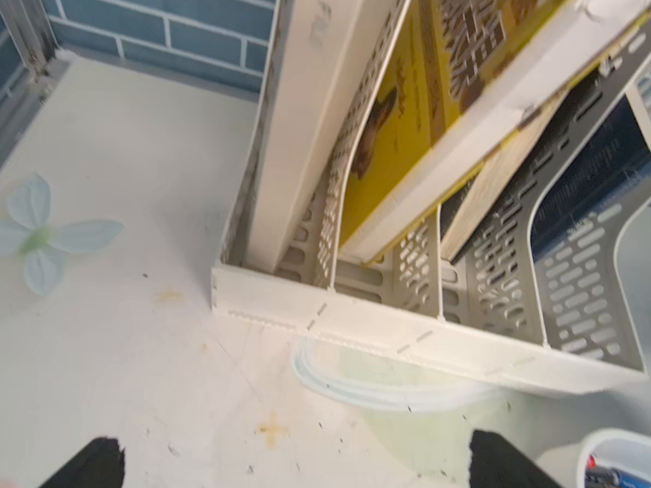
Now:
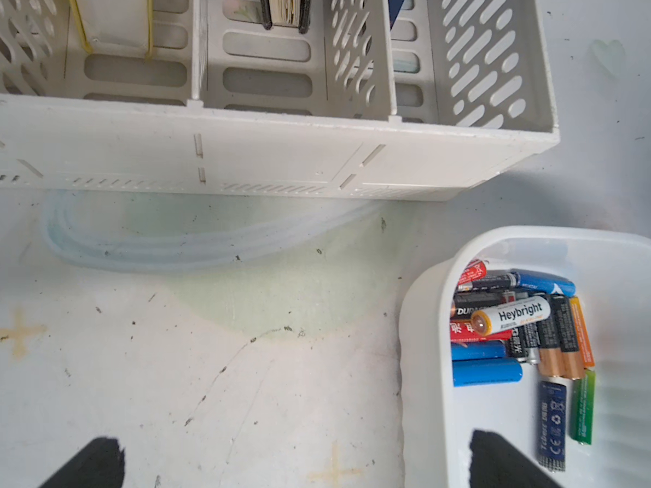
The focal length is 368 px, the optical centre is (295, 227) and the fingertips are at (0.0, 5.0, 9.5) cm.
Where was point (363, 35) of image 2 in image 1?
[506, 279]
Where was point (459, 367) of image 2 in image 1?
out of view
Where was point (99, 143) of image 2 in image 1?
[370, 323]
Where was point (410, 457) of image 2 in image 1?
out of view
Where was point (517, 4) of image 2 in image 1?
[607, 283]
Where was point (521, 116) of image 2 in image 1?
[618, 355]
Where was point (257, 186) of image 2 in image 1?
[431, 362]
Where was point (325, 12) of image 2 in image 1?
[470, 257]
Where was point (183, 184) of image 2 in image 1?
[384, 350]
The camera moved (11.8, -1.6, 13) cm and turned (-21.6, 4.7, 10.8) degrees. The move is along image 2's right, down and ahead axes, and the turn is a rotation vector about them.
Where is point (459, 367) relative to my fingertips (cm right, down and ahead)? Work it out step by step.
Match in image 1: out of view, so can't triangulate
Depth ≈ 21.8 cm
Right of the camera ≈ 9.7 cm
Down from the camera ≈ 7.7 cm
Offset = (right, down, depth) - fingertips = (9.7, 7.7, 21.8) - (0.0, 5.0, 9.5) = (9.7, 2.7, 12.3) cm
Between the fingers? no
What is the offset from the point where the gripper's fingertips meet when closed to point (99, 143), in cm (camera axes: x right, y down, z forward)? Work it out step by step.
Match in image 1: (370, 323)
Lens distortion: small
Corrected for the turn = (370, 323) rotated by (21.6, -4.7, -10.8) degrees = (341, 170)
Parallax in x = 341 - 99 = 242 px
Pixels from centre = 341 - 295 = 46 px
Depth = (focal length · move right - pixels from centre · move ahead) / parallax = (368 · 11.8 - 46 · 13) / 242 = (4342.4 - 598) / 242 = 3744.4 / 242 = 15.5 cm
Right of the camera ≈ -8.3 cm
Down from the camera ≈ -3.3 cm
Offset = (right, down, depth) - fingertips = (-8.3, -3.3, 15.5) - (0.0, 5.0, 9.5) = (-8.3, -8.3, 6.0) cm
Between the fingers? no
